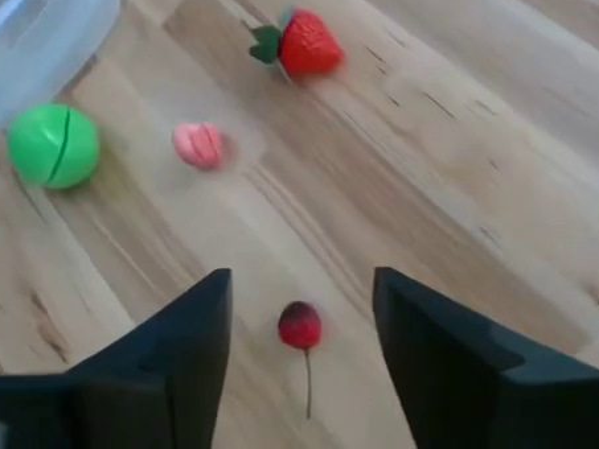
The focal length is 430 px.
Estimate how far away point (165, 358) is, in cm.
6.3
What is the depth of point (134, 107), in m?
0.27
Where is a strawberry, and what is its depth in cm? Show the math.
Position in the image: (302, 48)
Opposite edges: (267, 63), (329, 31)
Size in pixels = sqrt((329 - 267)^2 + (63 - 31)^2) = 70 px
Physical size: about 3.6 cm
Distance = focal length * physical size / size in pixels = 430 * 3.6 / 70 = 22.1 cm
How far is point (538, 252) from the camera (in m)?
0.19
